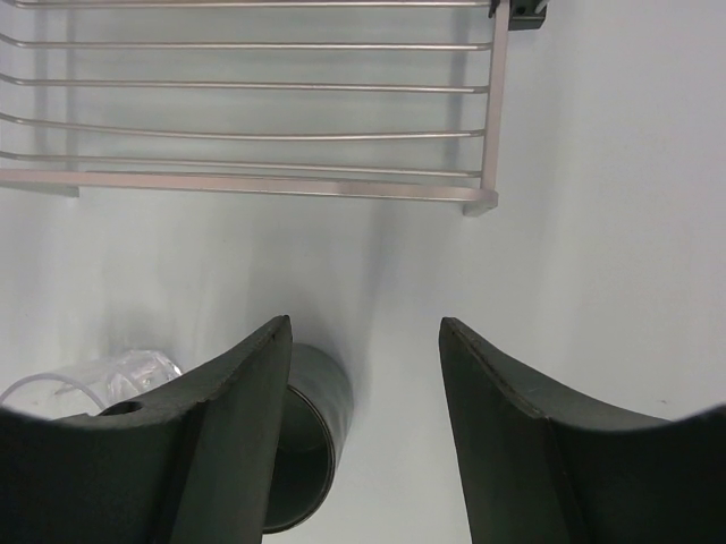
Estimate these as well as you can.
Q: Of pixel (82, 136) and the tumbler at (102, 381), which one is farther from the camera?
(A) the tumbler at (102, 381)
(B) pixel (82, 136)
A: B
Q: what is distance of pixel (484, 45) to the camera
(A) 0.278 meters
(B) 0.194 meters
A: A
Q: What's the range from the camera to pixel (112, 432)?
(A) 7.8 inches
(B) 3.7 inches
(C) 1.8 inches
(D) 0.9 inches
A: C
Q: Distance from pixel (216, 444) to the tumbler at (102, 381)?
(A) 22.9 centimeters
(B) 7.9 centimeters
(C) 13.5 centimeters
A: A
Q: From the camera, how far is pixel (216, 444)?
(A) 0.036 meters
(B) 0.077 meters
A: B
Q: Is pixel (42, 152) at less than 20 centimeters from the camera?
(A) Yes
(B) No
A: B
